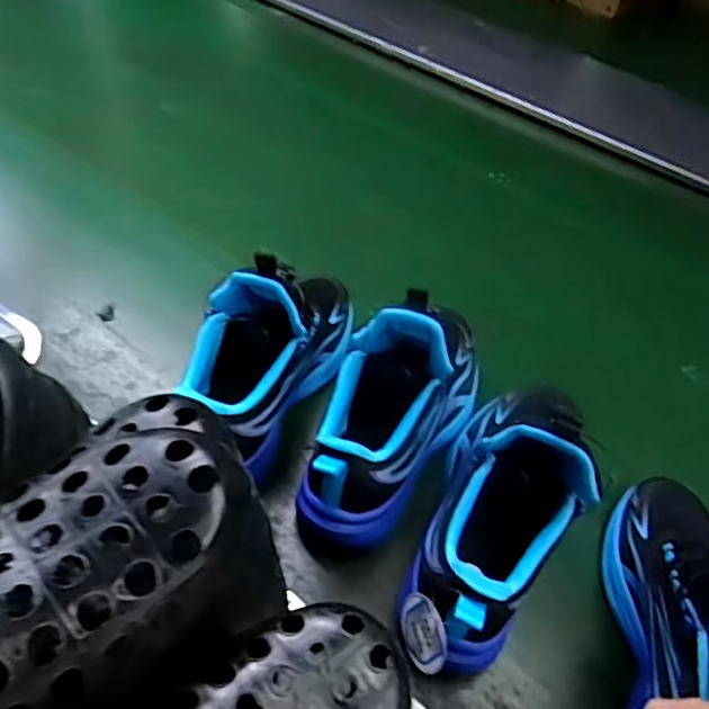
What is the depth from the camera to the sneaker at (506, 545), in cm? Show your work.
Edges: (571, 399), (406, 655)
Actual size parallel to the image plane ≈ 21.8 cm
Apparent size = √((571 − 406)² + (655 − 399)²) = 305 px
Focal length ≈ 670 px
Distance from the camera = focal length × actual size / apparent size = 670 × 21.8 / 305 = 47.9 cm
